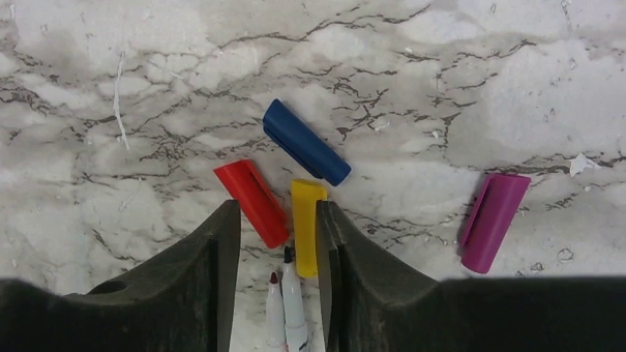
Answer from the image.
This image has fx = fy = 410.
- If you removed whichever of the yellow cap located at (305, 192) or the purple cap located at (503, 192) is further left in the image, which would remain?
- The purple cap
- If the robot exchanged the positions of the purple cap located at (503, 192) and the yellow cap located at (305, 192), would the yellow cap located at (305, 192) appear on the left or right of the purple cap located at (503, 192)?
- Right
- If paint floods the photo upward from the bottom, does the blue cap located at (281, 125) stay clear of it longer than the purple cap located at (503, 192)?
- Yes
- If a scanner read this picture from top to bottom, which of the yellow cap located at (305, 192) or the blue cap located at (281, 125) would get scanned first?
- The blue cap
